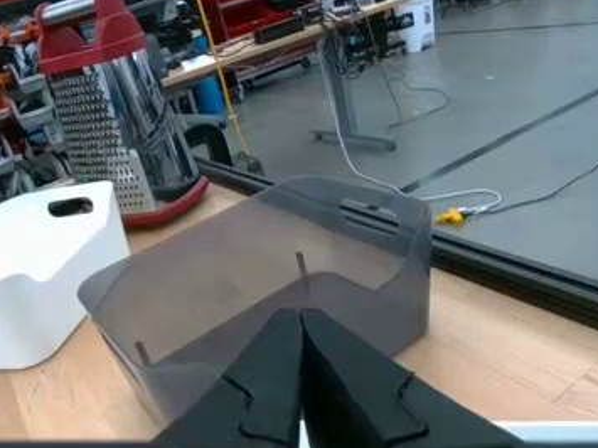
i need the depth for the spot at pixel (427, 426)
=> 0.061 m
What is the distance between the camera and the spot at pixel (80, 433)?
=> 0.331 m
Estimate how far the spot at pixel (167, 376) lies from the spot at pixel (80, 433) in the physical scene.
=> 0.133 m
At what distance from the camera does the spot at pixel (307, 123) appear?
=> 3.786 m
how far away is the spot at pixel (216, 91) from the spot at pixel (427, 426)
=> 3.642 m
